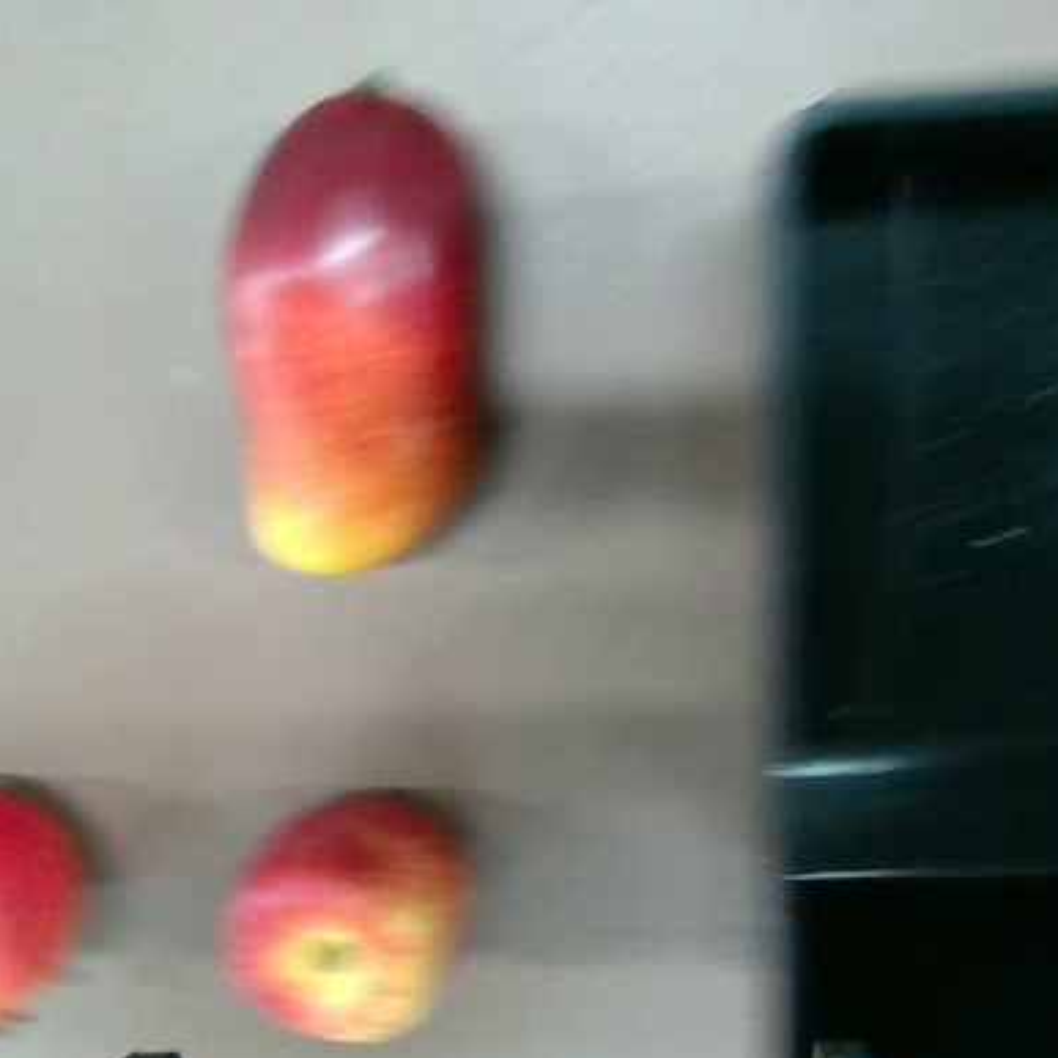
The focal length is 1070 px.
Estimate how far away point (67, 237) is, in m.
0.291
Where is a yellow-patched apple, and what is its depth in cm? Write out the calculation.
Pixel: (346, 916)
Opposite edges: (301, 1031), (389, 795)
Size in pixels = √((389 − 301)² + (1031 − 795)²) = 252 px
Physical size ≈ 7.7 cm
Distance from the camera = focal length × physical size / size in pixels = 1070 × 7.7 / 252 = 32.7 cm
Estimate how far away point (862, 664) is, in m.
0.327
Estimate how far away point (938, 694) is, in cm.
32.9
